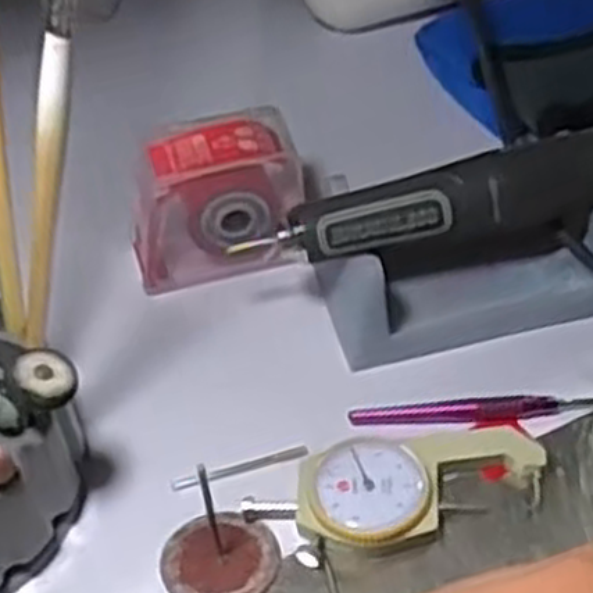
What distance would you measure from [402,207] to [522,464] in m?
0.093

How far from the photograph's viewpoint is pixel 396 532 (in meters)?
0.322

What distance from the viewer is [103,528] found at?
34.2 cm

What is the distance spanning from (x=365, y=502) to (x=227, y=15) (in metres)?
0.294

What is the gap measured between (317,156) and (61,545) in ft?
0.660

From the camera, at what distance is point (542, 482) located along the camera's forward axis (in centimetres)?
34.0

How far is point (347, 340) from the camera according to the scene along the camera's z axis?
0.386 m

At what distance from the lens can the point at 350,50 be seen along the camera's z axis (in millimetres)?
502

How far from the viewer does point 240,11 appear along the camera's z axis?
0.546 meters

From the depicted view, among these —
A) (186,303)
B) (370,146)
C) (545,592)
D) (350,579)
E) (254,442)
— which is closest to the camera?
(545,592)

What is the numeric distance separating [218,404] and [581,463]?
12.4 centimetres

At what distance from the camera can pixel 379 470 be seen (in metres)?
0.335

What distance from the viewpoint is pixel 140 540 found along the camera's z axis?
33.7 cm

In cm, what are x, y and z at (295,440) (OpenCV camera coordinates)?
(-0.1, 4.8, 36.0)

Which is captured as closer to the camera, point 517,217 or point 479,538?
point 479,538

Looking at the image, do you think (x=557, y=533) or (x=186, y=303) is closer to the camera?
(x=557, y=533)

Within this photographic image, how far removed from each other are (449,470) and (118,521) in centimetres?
10.5

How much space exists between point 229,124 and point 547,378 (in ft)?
0.466

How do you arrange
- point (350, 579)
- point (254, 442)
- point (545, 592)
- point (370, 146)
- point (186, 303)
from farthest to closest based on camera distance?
point (370, 146)
point (186, 303)
point (254, 442)
point (350, 579)
point (545, 592)

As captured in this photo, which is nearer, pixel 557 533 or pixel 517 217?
pixel 557 533

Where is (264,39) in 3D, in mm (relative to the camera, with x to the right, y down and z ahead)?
(-13, -116, 519)

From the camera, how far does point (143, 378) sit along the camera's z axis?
0.385 m

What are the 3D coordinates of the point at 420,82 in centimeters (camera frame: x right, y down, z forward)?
(5.4, -9.2, 48.7)
